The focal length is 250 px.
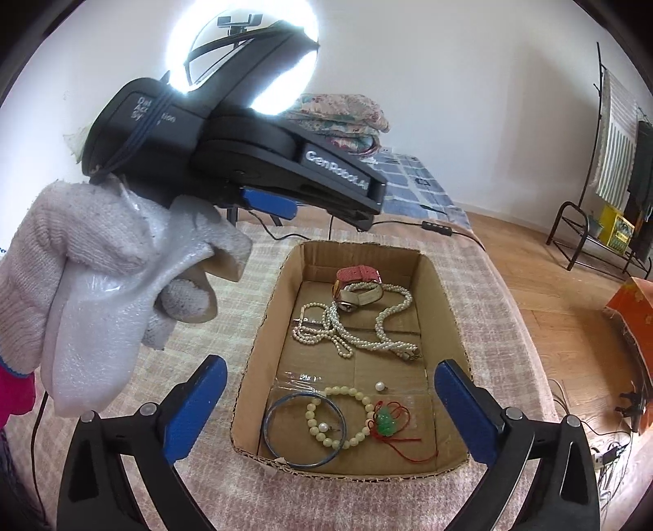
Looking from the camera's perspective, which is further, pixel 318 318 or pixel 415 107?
pixel 415 107

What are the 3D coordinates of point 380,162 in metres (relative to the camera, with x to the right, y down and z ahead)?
(0.251, -0.585, 1.092)

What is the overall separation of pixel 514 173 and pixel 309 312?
1.82 m

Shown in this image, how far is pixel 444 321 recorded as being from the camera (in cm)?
23.4

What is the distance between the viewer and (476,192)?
144.3cm

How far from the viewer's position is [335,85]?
1173mm

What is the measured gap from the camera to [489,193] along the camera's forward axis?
1420 mm

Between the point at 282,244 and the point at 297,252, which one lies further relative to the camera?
the point at 282,244

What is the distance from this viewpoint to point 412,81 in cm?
107.6

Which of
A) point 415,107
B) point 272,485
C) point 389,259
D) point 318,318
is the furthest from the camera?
point 415,107

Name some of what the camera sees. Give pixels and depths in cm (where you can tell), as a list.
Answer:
- thin blue bangle [304,429]
- cardboard box [440,296]: 25.2 cm
- long white pearl necklace [359,327]
- pale bead bracelet [339,421]
- pink-strapped watch [359,286]

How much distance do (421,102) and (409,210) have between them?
1111mm

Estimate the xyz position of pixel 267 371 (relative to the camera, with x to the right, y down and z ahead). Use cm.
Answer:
(-5.5, 7.8, 21.2)

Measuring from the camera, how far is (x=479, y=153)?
126.5cm

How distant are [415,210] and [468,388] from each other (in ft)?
2.04

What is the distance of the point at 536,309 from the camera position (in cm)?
79.5

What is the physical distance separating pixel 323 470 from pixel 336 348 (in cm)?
13.0

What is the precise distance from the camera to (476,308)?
314 millimetres
